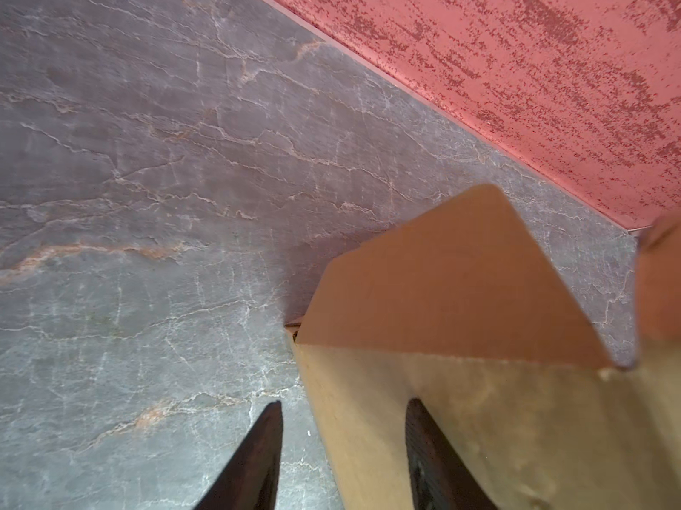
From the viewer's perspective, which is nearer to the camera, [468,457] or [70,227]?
[468,457]

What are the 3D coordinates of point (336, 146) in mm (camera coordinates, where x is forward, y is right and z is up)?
(287, -4, 102)

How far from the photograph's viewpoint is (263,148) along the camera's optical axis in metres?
0.25

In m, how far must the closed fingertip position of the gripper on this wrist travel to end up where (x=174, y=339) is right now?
0.15

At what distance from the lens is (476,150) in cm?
38.4

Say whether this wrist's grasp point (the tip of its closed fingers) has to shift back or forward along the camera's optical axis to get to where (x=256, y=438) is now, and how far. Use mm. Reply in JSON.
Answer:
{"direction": "back", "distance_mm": 18}

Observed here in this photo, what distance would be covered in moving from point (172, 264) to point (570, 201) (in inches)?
22.25

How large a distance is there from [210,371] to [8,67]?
22.8 centimetres

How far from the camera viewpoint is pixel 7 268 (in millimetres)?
170

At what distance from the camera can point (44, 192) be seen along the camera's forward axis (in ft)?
0.60

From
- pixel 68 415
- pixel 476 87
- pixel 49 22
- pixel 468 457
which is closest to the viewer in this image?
pixel 468 457

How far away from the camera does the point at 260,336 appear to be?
0.22 metres

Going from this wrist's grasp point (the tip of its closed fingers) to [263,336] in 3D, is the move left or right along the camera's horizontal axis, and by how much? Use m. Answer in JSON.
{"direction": "left", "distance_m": 0.060}

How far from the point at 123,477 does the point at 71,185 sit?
6.88 inches

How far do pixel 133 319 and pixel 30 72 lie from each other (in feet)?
0.55

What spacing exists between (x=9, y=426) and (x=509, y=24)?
1.582 ft

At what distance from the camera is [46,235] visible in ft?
0.59

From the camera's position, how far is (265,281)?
232 mm

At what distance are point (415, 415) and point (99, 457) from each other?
197 mm

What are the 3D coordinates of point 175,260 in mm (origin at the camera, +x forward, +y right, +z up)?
(207, -118, -4)

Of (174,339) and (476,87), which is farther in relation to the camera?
(476,87)

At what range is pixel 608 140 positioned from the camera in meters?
0.39

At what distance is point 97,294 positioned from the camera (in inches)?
7.29

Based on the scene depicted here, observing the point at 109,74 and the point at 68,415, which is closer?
the point at 68,415

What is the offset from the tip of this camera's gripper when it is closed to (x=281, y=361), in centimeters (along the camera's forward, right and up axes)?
(13.1, -4.6, -2.7)

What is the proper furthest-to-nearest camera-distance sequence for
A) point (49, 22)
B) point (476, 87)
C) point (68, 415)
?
1. point (476, 87)
2. point (49, 22)
3. point (68, 415)

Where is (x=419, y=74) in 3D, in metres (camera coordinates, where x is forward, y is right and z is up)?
(0.357, 0.098, 0.212)
